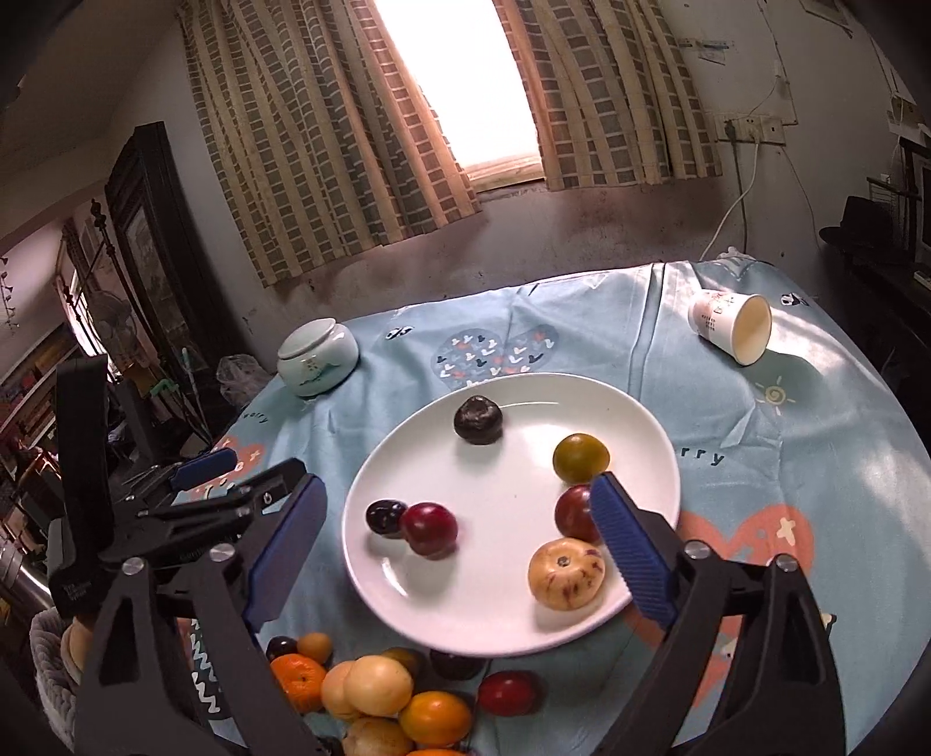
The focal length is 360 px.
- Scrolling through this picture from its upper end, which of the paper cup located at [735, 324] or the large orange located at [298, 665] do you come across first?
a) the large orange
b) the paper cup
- b) the paper cup
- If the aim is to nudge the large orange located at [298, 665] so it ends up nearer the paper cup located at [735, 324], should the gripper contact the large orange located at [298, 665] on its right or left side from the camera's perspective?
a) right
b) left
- b) left
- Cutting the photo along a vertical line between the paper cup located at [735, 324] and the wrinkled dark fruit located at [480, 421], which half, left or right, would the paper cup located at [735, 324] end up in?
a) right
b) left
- a) right
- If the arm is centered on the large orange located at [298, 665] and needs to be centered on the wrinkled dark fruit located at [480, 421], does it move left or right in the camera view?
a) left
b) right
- b) right
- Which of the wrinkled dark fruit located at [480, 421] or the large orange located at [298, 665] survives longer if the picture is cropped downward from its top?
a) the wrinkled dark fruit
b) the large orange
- b) the large orange
